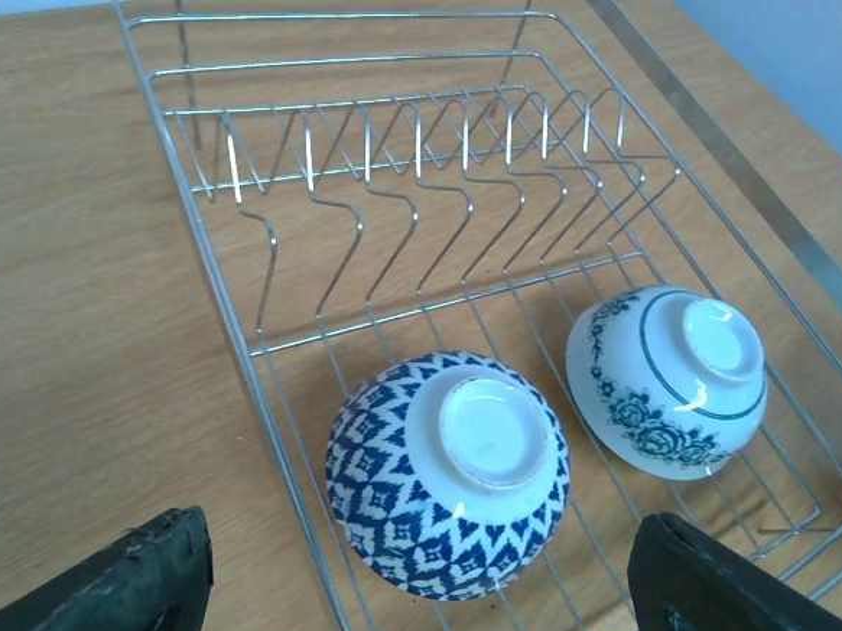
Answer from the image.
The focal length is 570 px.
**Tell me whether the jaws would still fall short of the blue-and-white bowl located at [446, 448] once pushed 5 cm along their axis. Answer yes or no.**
yes

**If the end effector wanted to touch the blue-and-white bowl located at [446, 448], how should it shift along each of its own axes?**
right 1.0 cm, down 6.0 cm and forward 10.8 cm

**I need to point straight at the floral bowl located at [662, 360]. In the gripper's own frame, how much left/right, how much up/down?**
right 12.1 cm and down 6.1 cm

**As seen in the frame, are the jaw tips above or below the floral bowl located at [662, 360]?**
below

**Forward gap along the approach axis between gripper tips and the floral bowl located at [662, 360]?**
18.4 cm

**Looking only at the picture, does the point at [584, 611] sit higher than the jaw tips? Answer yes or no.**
no

